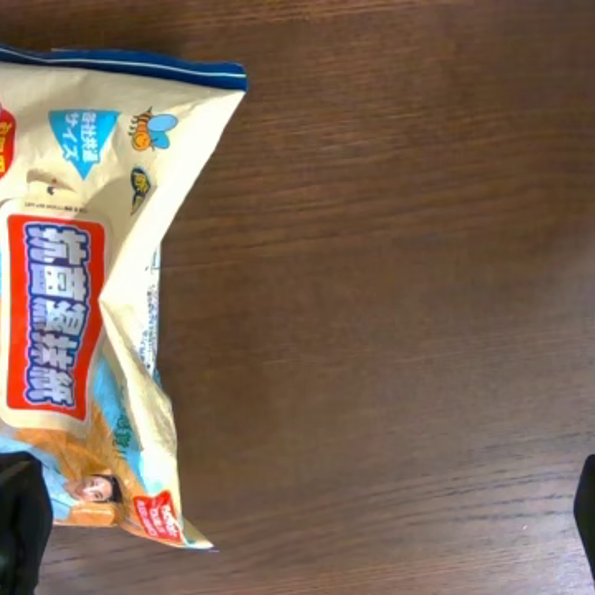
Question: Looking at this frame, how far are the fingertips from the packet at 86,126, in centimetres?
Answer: 17.5cm

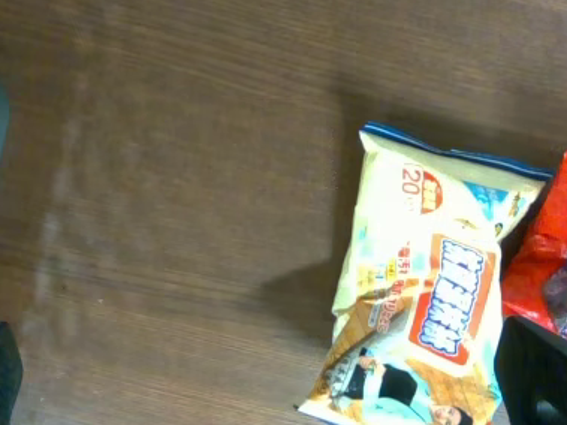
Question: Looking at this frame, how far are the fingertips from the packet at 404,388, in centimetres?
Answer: 25.9cm

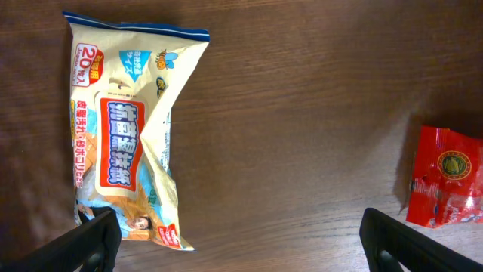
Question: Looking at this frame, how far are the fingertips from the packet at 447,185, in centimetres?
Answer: 27.9cm

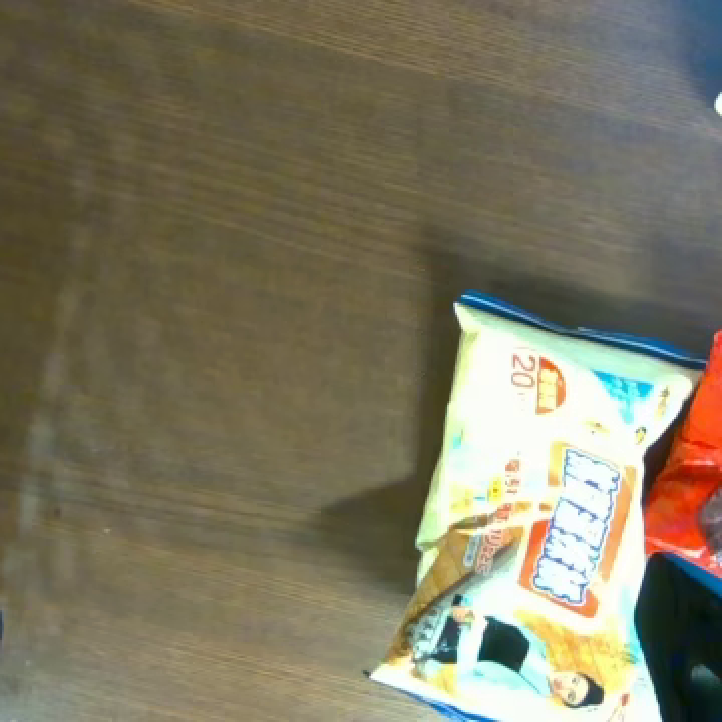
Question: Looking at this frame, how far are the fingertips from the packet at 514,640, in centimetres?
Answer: 25.8cm

